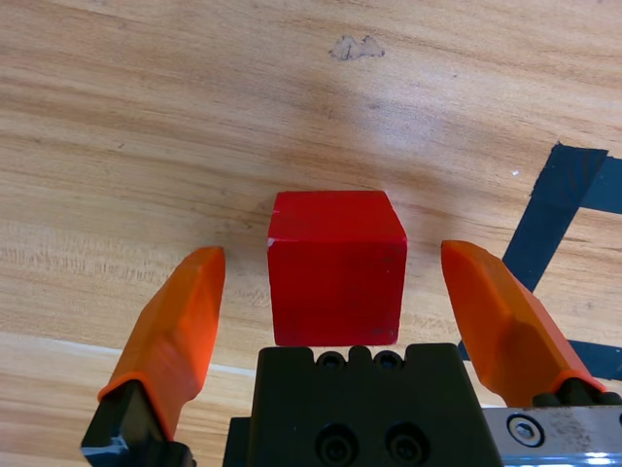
The red cube has a width of 38 millimeters.
The actual length of the red cube is close to 54 millimeters.
The tape rectangle appears at a camera distance of 149 millimeters.
